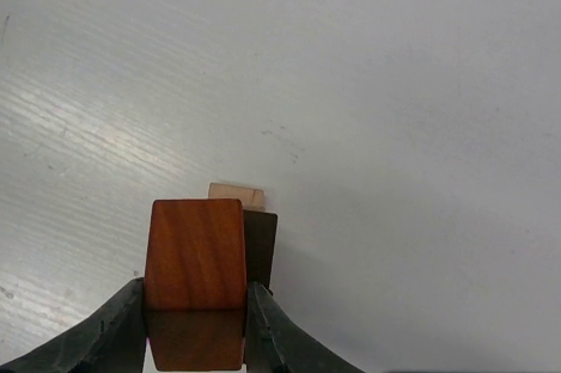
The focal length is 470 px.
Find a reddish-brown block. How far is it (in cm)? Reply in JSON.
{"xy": [195, 256], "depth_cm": 14.0}
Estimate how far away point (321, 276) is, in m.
0.273
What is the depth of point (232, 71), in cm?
27.1
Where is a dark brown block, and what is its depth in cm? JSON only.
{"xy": [261, 246], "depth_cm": 18.4}
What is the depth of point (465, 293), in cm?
27.4
